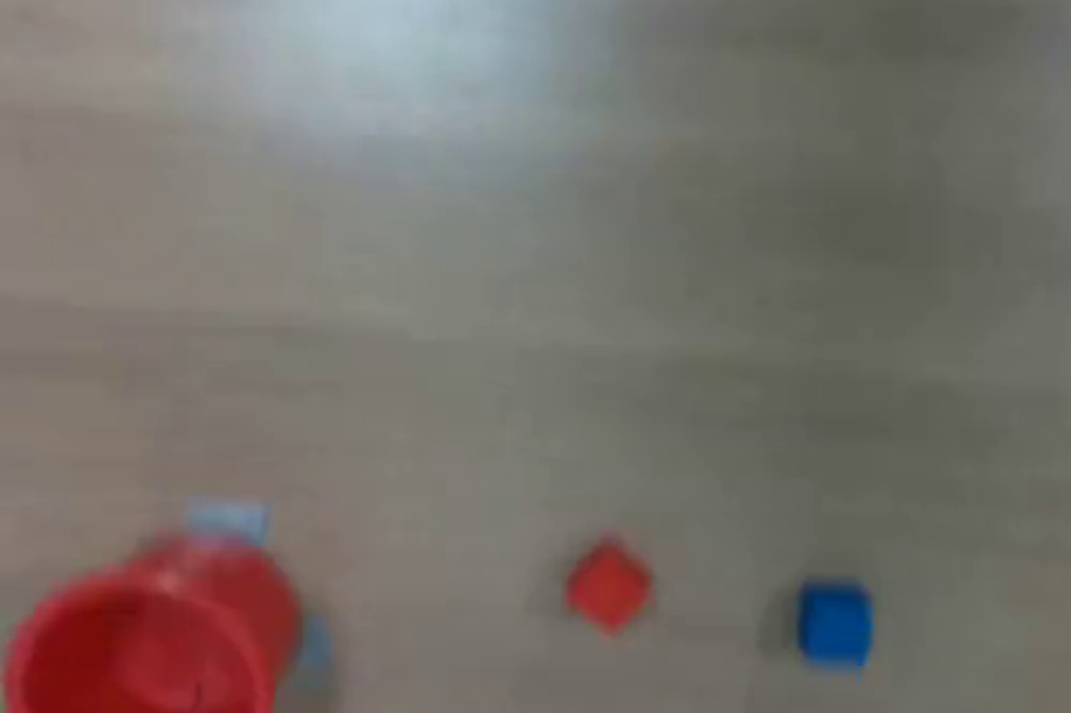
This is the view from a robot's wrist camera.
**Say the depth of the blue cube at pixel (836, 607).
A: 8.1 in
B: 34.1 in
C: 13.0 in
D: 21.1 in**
D

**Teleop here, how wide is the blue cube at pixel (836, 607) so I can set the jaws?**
1.2 in

